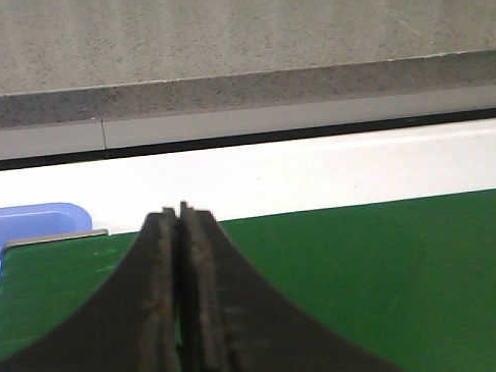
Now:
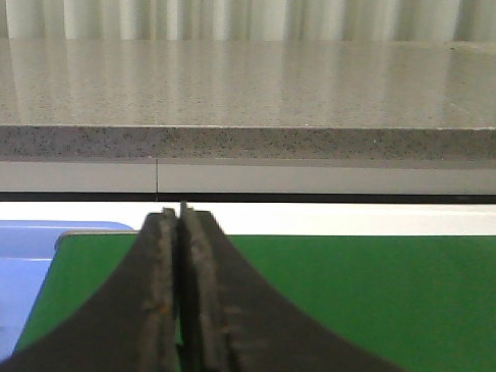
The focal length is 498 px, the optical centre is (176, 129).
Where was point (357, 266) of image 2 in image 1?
[309, 253]
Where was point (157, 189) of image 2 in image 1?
[106, 145]
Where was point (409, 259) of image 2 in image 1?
[359, 236]
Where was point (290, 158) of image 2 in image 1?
[240, 103]
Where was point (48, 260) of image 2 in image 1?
out of view
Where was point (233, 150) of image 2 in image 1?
[180, 102]
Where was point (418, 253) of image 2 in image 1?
[367, 227]
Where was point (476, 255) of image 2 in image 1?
[422, 223]
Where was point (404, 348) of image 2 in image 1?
hidden
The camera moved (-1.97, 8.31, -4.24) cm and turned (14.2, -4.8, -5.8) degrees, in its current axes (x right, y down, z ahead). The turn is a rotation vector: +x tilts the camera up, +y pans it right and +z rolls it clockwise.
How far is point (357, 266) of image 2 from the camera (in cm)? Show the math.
In image 1: (309, 253)
Lens distortion: small
Without the rotation = (309, 253) rotated by (-14.2, 4.8, 5.8) degrees = (350, 419)
Parallax in y = 419 − 266 = 153 px
Pixels from centre = 419 − 129 = 290 px
Depth = (focal length × move down − pixels from centre × move ahead) ÷ parallax = (498 × 8.31 − 290 × (-4.24)) ÷ 153 = (4138.38 − (-1229.6)) ÷ 153 = 5367.98 ÷ 153 = 35.1 cm
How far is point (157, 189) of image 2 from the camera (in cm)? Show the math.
In image 1: (106, 145)
Lens distortion: small
Without the rotation = (106, 145) rotated by (-14.2, 4.8, 5.8) degrees = (139, 266)
Parallax in y = 266 − 189 = 77 px
Pixels from centre = 266 − 129 = 137 px
Depth = (focal length × move down − pixels from centre × move ahead) ÷ parallax = (498 × 8.31 − 137 × (-4.24)) ÷ 77 = (4138.38 − (-580.88)) ÷ 77 = 4719.26 ÷ 77 = 61.3 cm
